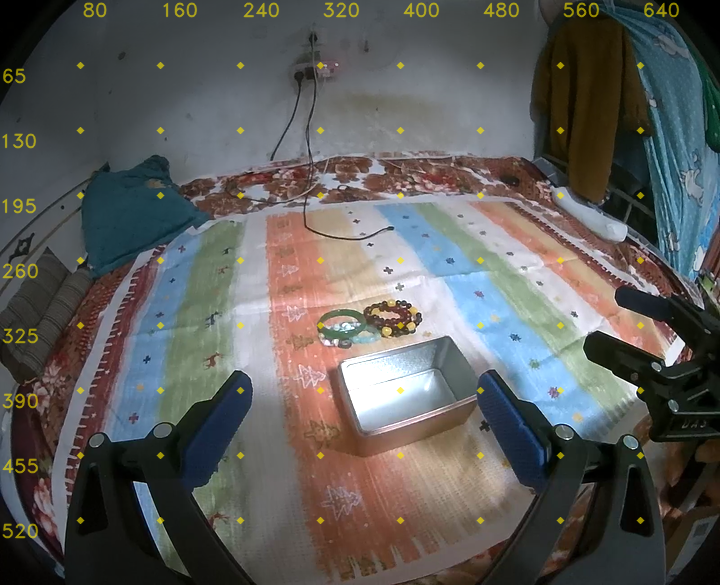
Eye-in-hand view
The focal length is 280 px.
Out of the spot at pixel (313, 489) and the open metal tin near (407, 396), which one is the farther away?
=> The open metal tin near (407, 396), I'd say.
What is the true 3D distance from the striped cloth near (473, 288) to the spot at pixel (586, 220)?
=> roughly 0.795m
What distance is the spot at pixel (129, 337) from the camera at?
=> The spot at pixel (129, 337) sits about 0.363m away.
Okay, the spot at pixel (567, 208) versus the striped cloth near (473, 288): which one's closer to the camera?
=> Should be the striped cloth near (473, 288).
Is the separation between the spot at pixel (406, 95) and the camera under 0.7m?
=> nope
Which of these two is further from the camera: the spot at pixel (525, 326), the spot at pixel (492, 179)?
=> Probably the spot at pixel (492, 179).
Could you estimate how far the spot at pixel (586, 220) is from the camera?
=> The spot at pixel (586, 220) sits about 0.805m away.
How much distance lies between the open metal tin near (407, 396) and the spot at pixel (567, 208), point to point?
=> Roughly 1.104m.
